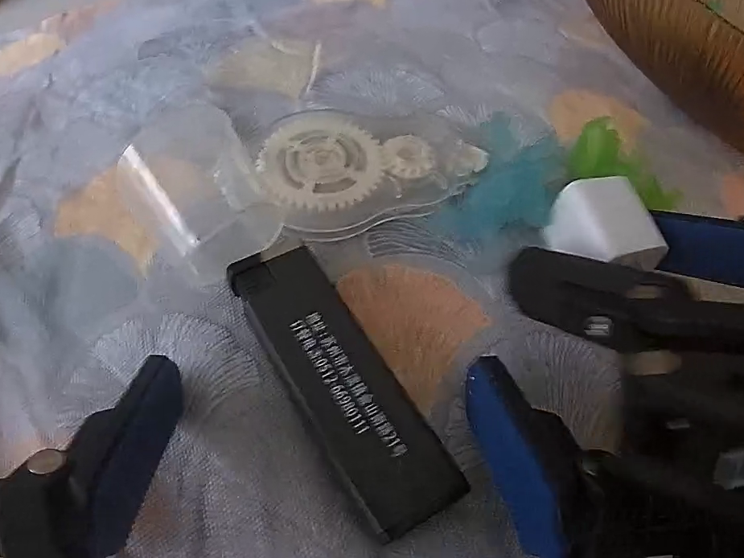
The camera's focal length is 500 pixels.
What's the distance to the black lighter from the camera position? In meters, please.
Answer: The black lighter sits 0.101 m from the camera.
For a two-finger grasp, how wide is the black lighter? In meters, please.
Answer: To fit around the black lighter, the fingers should spread 0.022 m.
